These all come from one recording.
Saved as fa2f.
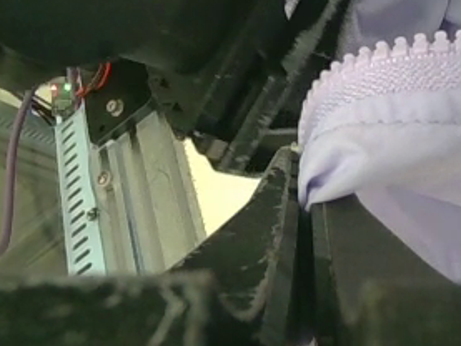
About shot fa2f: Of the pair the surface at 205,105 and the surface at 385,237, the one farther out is the surface at 205,105.
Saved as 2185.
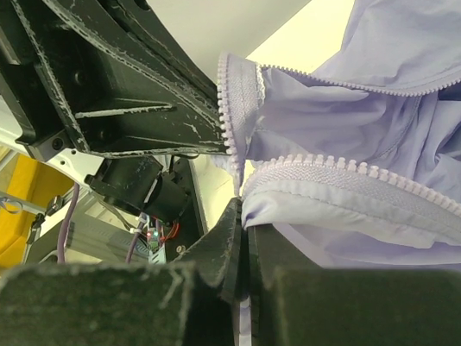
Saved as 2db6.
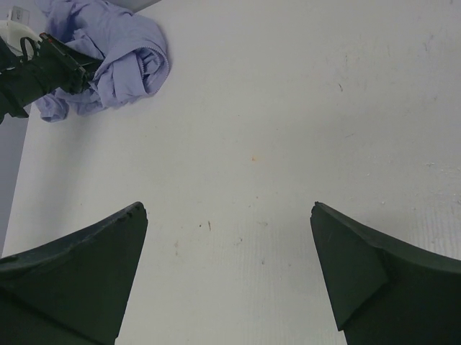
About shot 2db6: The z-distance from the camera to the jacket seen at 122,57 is 51.6 cm.
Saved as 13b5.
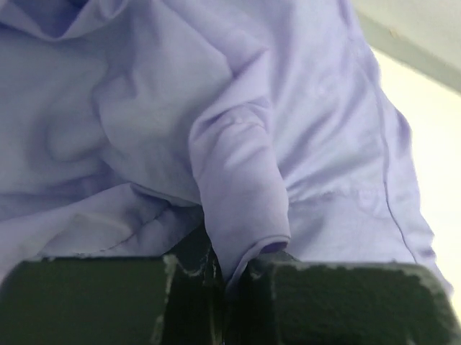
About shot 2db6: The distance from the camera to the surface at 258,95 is 42.4 cm.
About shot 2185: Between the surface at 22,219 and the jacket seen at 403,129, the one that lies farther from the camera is the surface at 22,219.
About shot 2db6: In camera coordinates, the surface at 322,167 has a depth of 35.5 cm.
